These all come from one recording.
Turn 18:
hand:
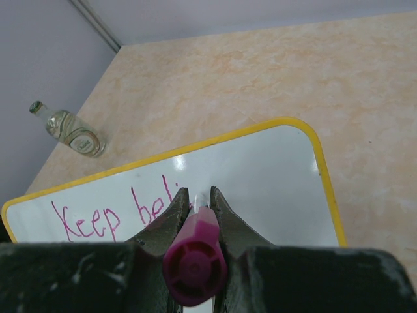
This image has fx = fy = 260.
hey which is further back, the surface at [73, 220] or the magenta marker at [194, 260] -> The surface at [73, 220] is more distant.
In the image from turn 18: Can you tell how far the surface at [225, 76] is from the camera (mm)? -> Its depth is about 544mm.
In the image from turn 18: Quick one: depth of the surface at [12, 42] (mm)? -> 638mm, roughly.
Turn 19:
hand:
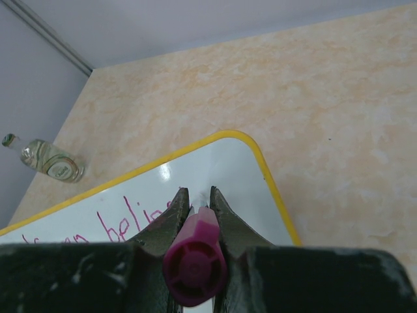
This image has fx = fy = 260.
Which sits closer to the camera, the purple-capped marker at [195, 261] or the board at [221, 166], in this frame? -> The purple-capped marker is closest.
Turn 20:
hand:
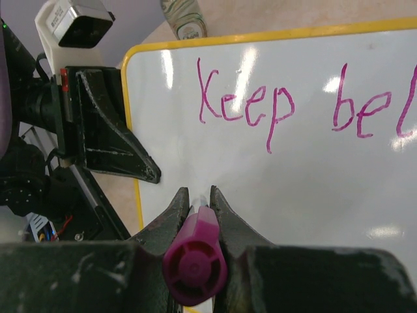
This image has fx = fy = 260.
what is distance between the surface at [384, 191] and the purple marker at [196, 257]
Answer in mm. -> I'd say 148mm.
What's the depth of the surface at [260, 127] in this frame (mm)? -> It's roughly 188mm from the lens.
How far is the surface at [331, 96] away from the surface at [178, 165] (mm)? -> It comes to 139mm.
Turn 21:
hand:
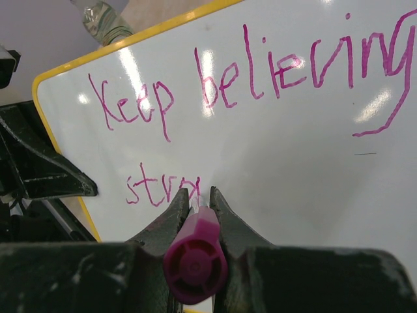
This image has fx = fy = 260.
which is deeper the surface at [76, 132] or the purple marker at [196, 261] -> The more distant is the surface at [76, 132].
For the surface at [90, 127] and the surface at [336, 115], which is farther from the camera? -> The surface at [90, 127] is deeper.
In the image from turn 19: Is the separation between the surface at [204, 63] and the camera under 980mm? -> yes
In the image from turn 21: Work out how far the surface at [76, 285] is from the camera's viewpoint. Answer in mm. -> Depth: 38mm.
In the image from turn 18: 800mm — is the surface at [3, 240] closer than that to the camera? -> yes
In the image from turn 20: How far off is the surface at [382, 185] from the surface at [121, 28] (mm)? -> About 678mm apart.
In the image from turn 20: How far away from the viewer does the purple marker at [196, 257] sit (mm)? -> That's 65mm.
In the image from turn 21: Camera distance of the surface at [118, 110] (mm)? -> Close to 218mm.
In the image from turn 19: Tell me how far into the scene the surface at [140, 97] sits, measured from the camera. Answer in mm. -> Somewhere near 653mm.
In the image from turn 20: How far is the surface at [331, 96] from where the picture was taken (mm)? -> The surface at [331, 96] sits about 160mm away.
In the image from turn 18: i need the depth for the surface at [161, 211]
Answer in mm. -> It's about 230mm away.
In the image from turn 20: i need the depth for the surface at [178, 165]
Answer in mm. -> Estimated at 237mm.
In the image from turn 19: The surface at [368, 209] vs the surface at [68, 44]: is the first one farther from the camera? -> no
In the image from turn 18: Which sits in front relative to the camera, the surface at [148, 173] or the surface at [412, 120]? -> Going with the surface at [148, 173].
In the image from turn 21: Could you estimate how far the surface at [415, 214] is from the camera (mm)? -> That's 157mm.
